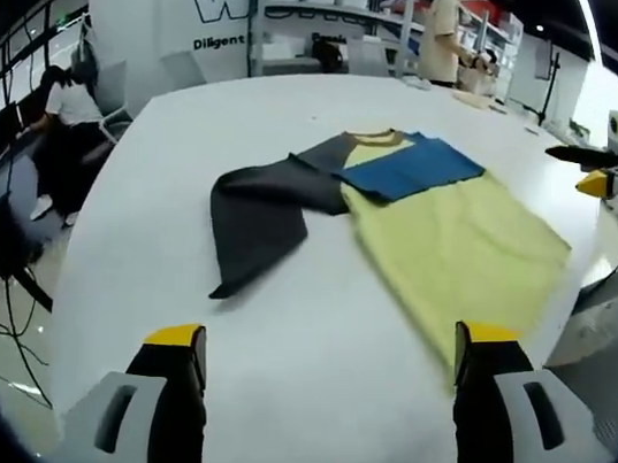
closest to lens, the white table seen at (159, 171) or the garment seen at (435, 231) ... garment
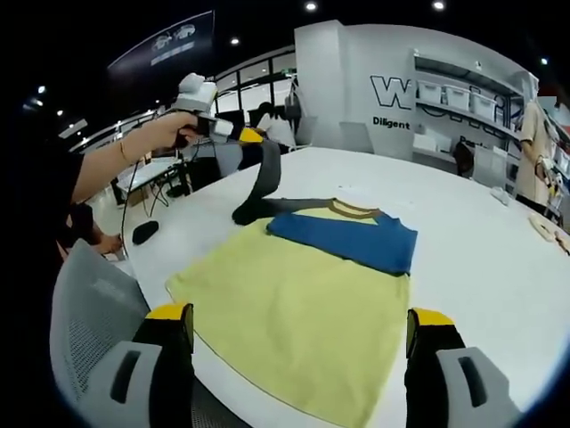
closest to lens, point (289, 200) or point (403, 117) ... point (289, 200)
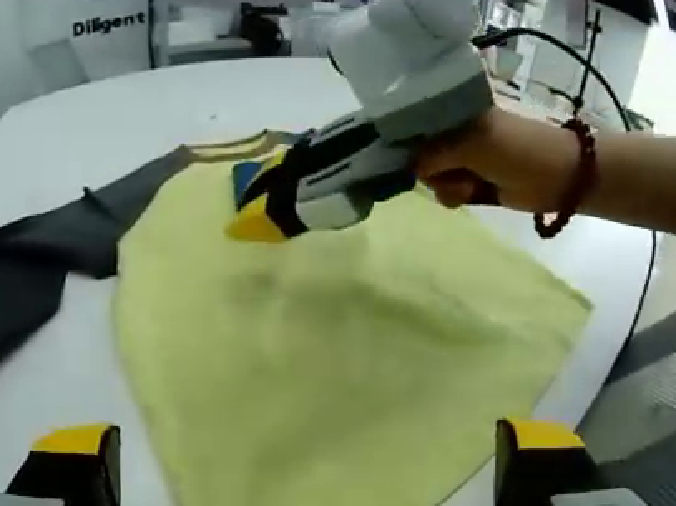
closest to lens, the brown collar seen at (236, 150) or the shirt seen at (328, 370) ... shirt
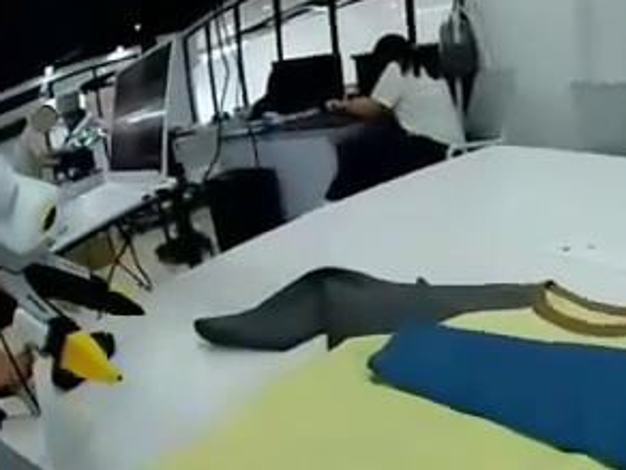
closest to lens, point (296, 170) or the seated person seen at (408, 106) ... seated person seen at (408, 106)
